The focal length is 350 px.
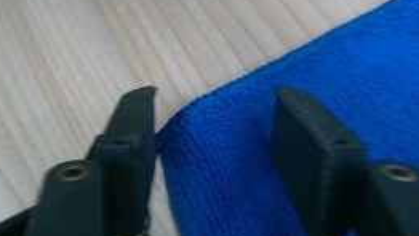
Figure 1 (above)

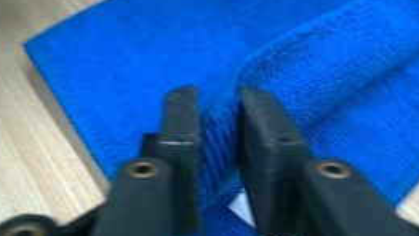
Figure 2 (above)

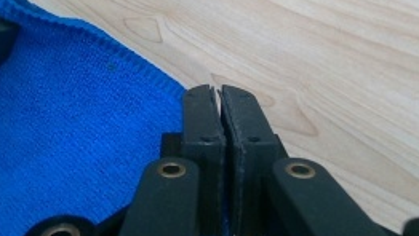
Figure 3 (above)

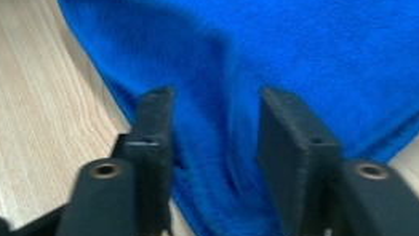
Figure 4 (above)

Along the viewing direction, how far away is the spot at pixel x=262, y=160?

~9.5 centimetres

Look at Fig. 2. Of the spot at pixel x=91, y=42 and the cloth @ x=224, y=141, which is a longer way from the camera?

The spot at pixel x=91, y=42

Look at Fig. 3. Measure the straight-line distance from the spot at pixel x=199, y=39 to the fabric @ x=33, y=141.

~10.7 centimetres

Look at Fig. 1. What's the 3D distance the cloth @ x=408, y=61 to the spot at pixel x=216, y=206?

~7.6 centimetres

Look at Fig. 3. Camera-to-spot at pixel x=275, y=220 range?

~7.3 centimetres

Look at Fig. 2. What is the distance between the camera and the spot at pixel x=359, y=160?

~12.0 centimetres

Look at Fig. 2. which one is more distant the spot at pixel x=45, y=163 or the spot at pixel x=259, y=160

The spot at pixel x=45, y=163

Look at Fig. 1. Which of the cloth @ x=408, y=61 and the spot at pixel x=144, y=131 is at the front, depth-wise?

The spot at pixel x=144, y=131

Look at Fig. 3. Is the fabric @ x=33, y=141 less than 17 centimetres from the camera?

Yes

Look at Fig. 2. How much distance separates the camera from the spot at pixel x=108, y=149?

~12.0 centimetres

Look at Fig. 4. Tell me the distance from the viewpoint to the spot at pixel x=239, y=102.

~12.3 centimetres

